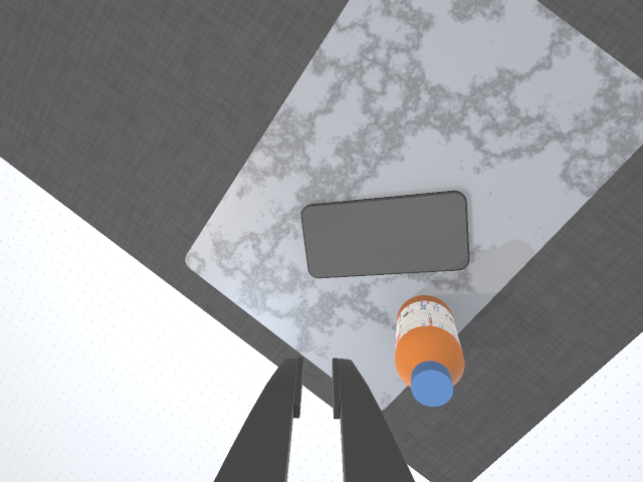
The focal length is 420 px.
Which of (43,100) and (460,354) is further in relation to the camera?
(43,100)

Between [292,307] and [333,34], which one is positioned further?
[292,307]

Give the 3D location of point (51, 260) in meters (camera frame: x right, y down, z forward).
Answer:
(-1.001, 0.073, 1.547)

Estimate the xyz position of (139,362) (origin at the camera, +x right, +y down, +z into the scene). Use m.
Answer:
(-0.690, 0.458, 1.578)

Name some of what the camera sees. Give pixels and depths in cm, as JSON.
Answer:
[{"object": "bottle", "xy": [428, 349], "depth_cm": 32.2}, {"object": "phone", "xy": [387, 235], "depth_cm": 39.7}]

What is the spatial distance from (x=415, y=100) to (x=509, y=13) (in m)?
0.099

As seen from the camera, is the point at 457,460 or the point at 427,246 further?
the point at 457,460

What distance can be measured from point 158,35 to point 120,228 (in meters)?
0.204

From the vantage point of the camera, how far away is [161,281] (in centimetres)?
147.8

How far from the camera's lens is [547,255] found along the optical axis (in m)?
0.381

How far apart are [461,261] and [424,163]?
0.321 ft

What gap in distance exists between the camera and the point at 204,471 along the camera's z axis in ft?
5.380

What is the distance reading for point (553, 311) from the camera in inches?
15.42

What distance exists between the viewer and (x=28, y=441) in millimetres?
1788

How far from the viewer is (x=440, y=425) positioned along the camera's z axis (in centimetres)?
44.1

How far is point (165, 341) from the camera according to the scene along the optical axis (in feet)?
5.032

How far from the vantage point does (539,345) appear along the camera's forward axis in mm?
402

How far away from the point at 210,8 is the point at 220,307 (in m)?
0.299
